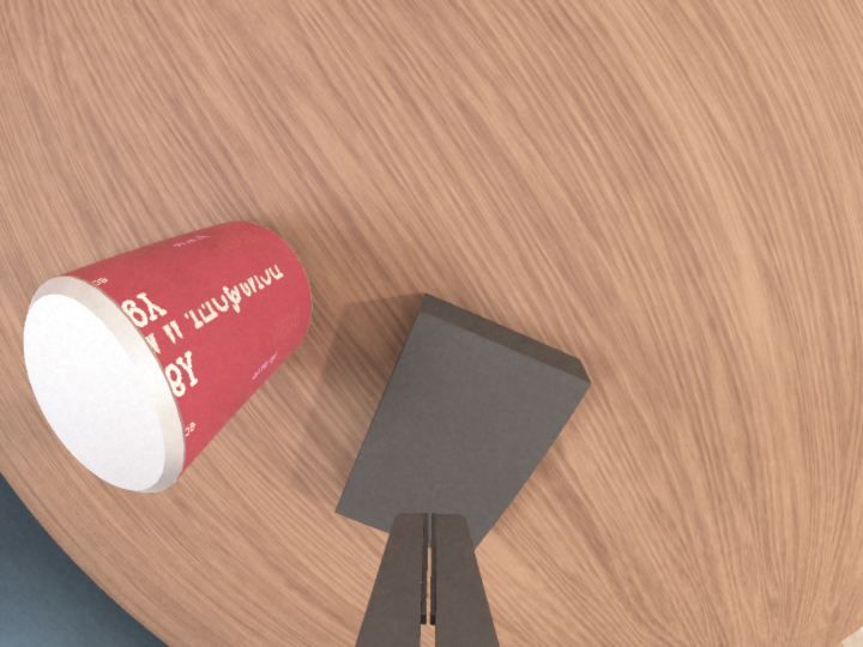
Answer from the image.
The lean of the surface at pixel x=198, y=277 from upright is 0 degrees.
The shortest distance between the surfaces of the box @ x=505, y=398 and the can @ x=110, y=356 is 45 millimeters.
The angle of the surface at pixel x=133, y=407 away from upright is 90 degrees.
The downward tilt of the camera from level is 69 degrees.
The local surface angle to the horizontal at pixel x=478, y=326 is 90 degrees.
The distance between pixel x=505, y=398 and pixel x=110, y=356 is 144 millimeters.
